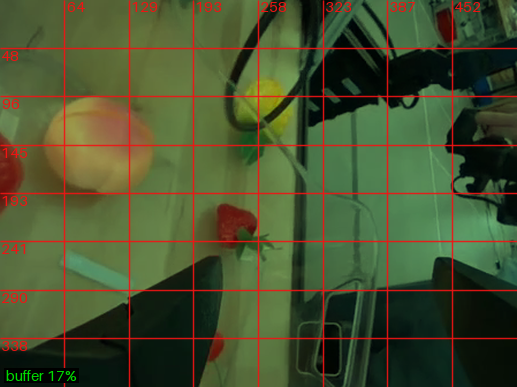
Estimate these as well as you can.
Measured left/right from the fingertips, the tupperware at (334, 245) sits 0.034 metres to the right.
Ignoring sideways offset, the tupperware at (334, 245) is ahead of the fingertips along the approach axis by 0.297 metres.
